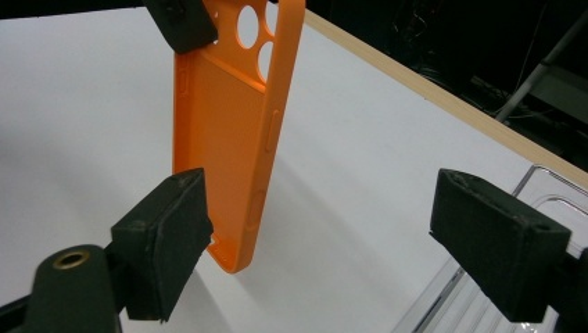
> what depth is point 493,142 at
I'd say 37.3 centimetres.
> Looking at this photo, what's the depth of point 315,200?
Roughly 27.0 centimetres.
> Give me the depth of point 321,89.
It's roughly 39.7 centimetres from the lens.
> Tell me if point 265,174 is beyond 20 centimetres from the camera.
Nope.
